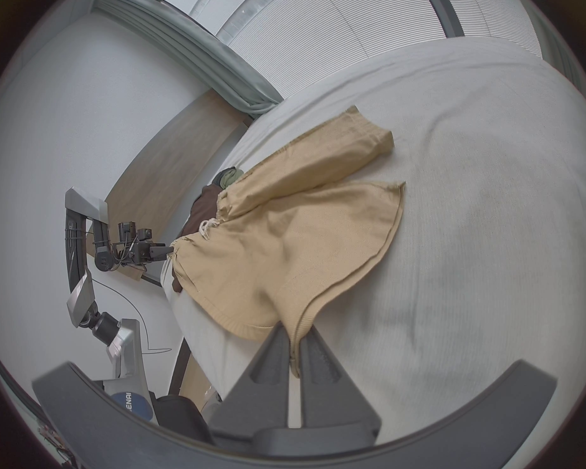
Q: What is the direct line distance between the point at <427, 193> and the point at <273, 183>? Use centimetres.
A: about 23.4 cm
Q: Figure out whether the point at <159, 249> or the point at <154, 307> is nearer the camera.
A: the point at <159, 249>
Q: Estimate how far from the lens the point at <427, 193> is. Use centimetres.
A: about 14.5 cm
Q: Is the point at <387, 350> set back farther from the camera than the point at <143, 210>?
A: no
